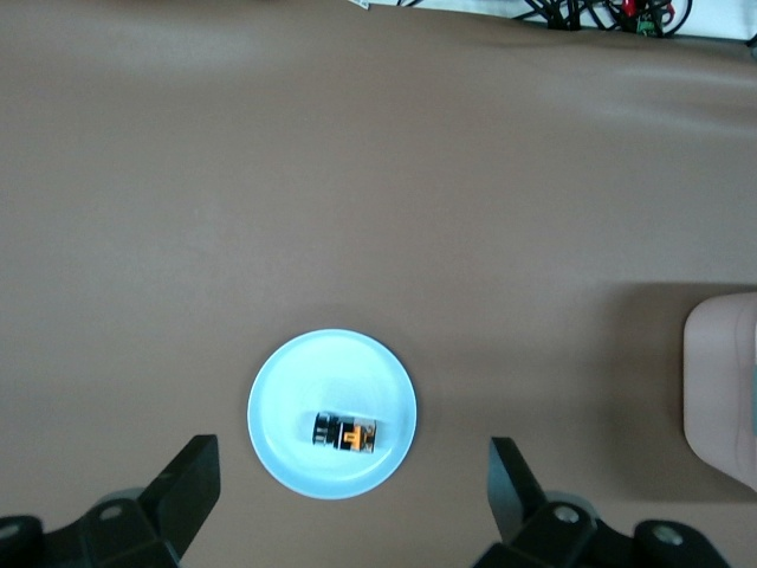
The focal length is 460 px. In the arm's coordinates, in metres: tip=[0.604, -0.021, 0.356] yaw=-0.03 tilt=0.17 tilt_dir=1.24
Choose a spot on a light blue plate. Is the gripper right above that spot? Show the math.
Light blue plate: pixel (340, 372)
Going straight down, the gripper lands at: (358, 368)
Gap right in the picture ≈ -0.021 m
Gap up in the picture ≈ -0.005 m
Picture right, in the arm's axes = (cos(yaw), sin(yaw)) = (cos(-0.03), sin(-0.03)) = (1.000, -0.030)
Picture up, in the arm's axes = (-sin(yaw), cos(yaw)) = (0.030, 1.000)
Move = gap right × picture right + gap up × picture up = -0.021 × (1.000, -0.030) + (-0.005) × (0.030, 1.000) = (-0.021, -0.004) m
Goal = tip + move = (0.604, -0.021) + (-0.021, -0.004) = (0.583, -0.025) m
Length of the move = √((-0.021)² + (-0.004)²) = 0.021 m
Lined up (within 0.02 m)? 0.021 ≥ 0.02, so no
